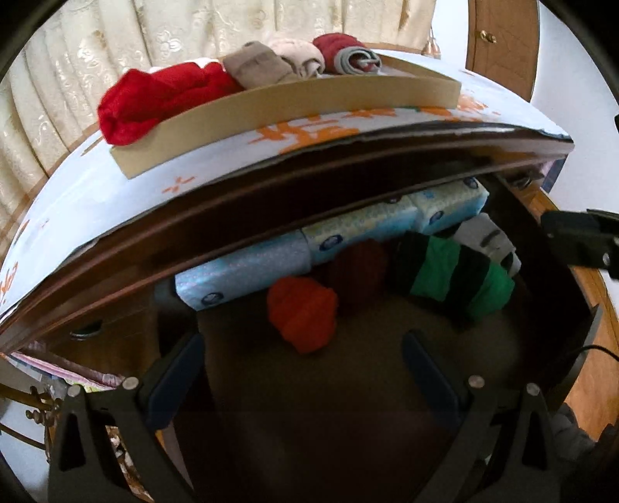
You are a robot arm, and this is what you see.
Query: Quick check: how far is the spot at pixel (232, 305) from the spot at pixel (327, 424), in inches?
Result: approx. 6.0 in
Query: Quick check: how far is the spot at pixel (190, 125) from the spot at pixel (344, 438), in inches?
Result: approx. 10.5 in
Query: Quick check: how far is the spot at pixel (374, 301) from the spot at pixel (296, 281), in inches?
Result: approx. 3.2 in
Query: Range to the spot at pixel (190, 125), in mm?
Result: approx. 126 mm
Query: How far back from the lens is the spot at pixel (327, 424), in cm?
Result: approx. 16.8 cm
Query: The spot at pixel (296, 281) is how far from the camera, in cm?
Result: approx. 22.0 cm
